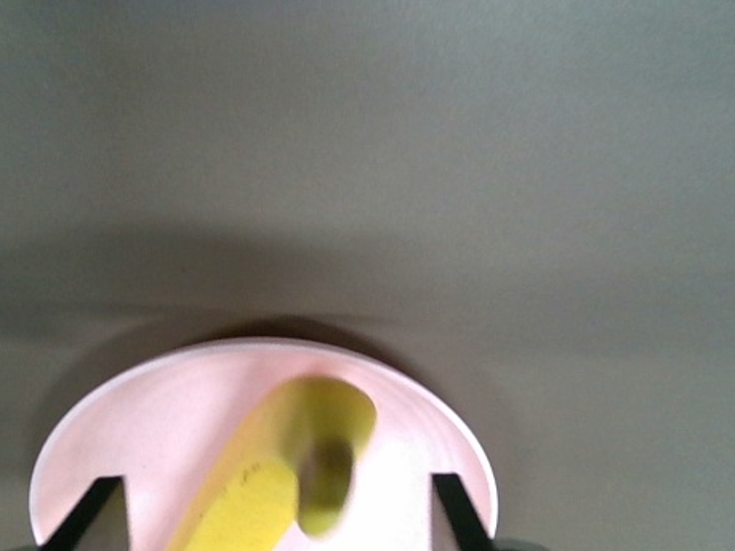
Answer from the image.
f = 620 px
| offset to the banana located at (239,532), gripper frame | Left 1.8 centimeters, then down 4.0 centimeters, then forward 5.8 centimeters. |
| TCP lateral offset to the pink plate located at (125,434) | Left 6.9 centimeters. |
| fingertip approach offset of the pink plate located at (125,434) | 9.1 centimeters. |
